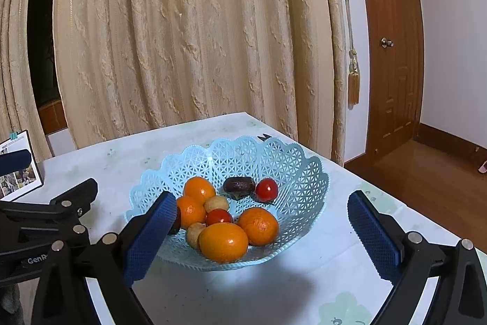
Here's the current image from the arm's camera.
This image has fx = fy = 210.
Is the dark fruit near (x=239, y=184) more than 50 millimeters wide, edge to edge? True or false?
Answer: False
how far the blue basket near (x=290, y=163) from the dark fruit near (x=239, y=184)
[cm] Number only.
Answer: 7.1
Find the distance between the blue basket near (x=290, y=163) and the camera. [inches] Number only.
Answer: 10.6
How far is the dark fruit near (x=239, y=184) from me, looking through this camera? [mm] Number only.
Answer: 249
